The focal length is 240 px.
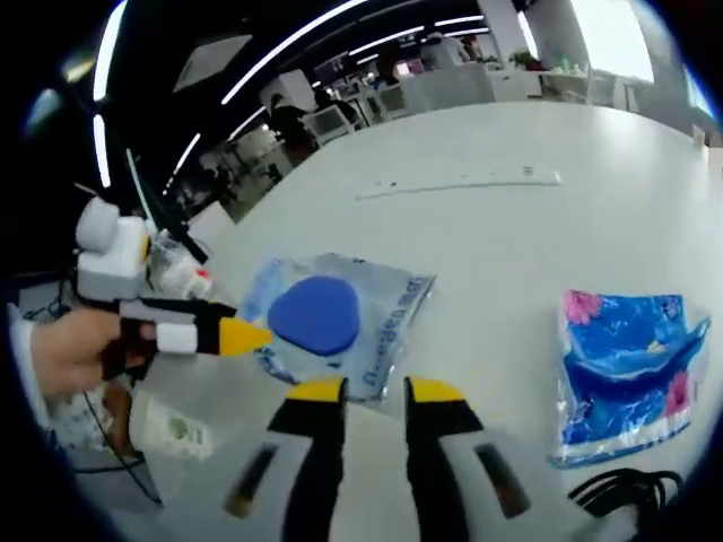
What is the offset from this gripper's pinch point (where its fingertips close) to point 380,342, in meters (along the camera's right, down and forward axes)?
(-0.006, -0.010, 0.025)

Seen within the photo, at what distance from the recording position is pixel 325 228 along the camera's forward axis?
1.104 feet

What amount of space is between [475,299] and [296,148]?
366.0cm

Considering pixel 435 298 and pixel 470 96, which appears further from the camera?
pixel 470 96

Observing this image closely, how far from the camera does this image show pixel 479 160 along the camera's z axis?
0.991 ft

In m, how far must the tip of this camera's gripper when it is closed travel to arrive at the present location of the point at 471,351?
0.055

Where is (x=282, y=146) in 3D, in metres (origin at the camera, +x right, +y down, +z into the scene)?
(-1.525, -2.186, 3.419)

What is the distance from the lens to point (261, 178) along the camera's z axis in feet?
14.398

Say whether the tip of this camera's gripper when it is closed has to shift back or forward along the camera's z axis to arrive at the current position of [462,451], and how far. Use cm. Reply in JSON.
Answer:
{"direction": "back", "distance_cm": 7.4}

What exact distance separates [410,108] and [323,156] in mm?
596

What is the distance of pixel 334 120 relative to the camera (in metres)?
2.231

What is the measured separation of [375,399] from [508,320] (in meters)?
0.102

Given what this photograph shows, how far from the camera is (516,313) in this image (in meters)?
0.141

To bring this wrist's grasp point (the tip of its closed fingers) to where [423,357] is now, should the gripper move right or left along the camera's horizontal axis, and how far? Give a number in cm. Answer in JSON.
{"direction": "right", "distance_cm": 2.3}

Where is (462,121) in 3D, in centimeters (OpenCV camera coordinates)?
(23.2, -39.2, 48.3)

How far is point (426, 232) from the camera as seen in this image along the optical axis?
0.783ft

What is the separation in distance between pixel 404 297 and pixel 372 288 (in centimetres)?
3.3

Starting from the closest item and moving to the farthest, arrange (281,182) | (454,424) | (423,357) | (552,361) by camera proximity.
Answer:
(454,424), (552,361), (423,357), (281,182)

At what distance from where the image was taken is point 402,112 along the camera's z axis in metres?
1.896

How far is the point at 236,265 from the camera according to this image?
1.307 feet

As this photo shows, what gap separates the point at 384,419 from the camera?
0.129 m

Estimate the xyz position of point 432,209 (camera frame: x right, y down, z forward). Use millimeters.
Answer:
(70, -75, 263)

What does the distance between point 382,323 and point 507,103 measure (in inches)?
32.06

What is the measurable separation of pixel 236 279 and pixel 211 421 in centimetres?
24.6

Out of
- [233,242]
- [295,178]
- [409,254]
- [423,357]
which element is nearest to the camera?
[423,357]

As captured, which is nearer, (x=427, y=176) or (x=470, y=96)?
(x=427, y=176)

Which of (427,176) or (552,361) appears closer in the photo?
(552,361)
